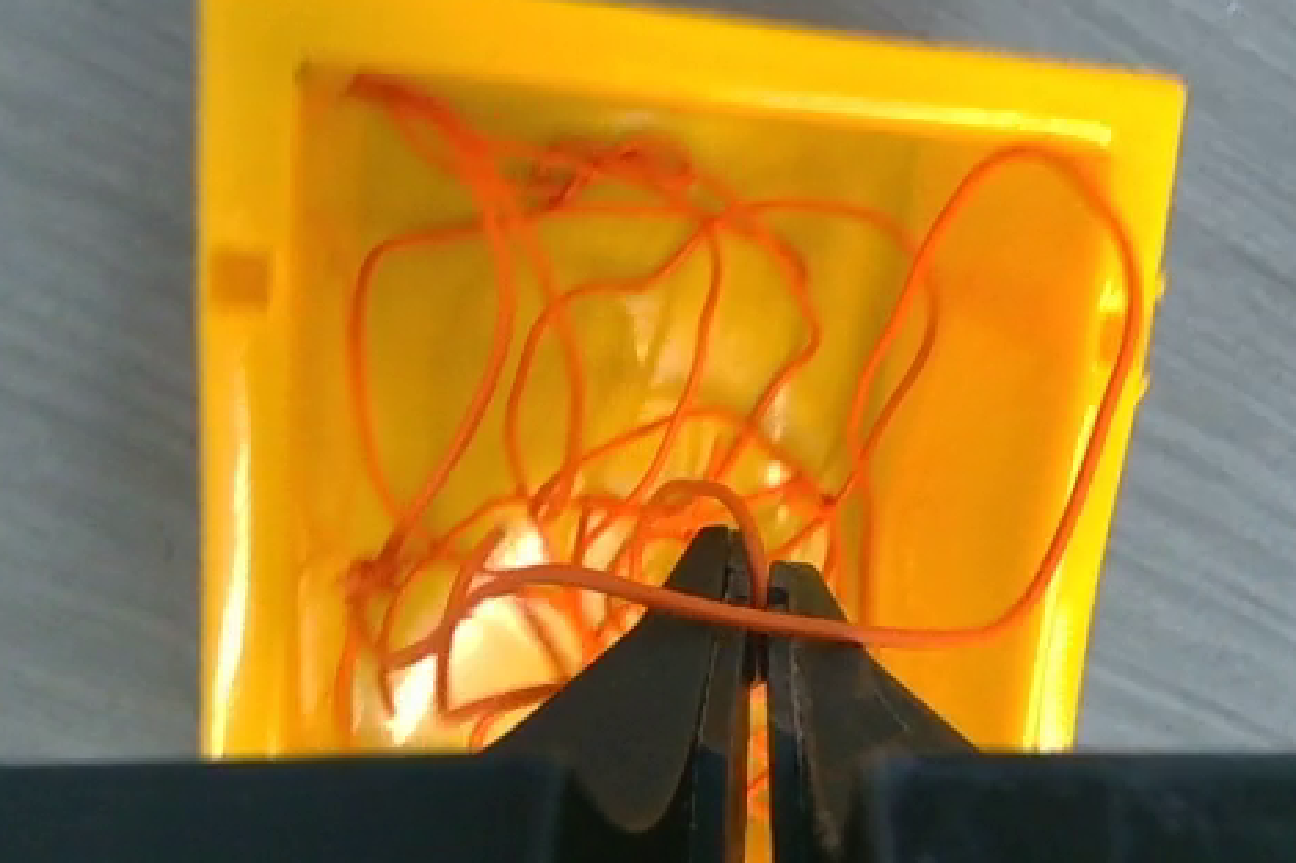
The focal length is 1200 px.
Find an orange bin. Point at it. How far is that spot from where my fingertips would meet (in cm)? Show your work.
Where the fingertips would meet: at (754, 577), depth ≈ 14.9 cm
Orange bin: at (370, 70), depth ≈ 13.6 cm
Forward = object depth - fingertip depth = 13.6 - 14.9 = -1.3 cm
Right of the fingertips ≈ -4.4 cm
Down from the fingertips ≈ -6.0 cm
Distance = √(forward² + right² + down²) = √((-1.3)² + (-4.4)² + (-6.0)²) = 7.6 cm
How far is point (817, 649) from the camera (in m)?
0.106
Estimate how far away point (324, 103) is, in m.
0.143
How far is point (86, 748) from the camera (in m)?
0.218
